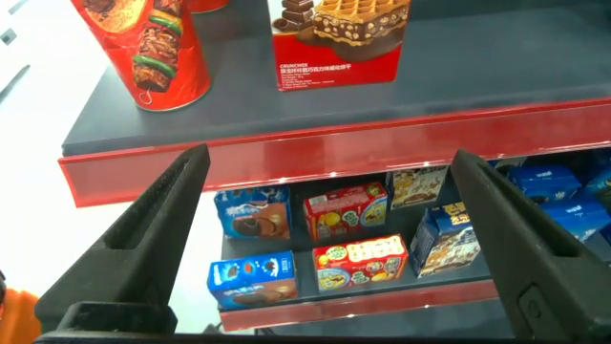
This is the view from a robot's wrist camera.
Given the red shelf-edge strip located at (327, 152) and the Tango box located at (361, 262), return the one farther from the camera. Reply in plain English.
The Tango box.
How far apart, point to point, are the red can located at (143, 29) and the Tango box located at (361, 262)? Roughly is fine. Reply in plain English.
About 0.42 m, straight-line.
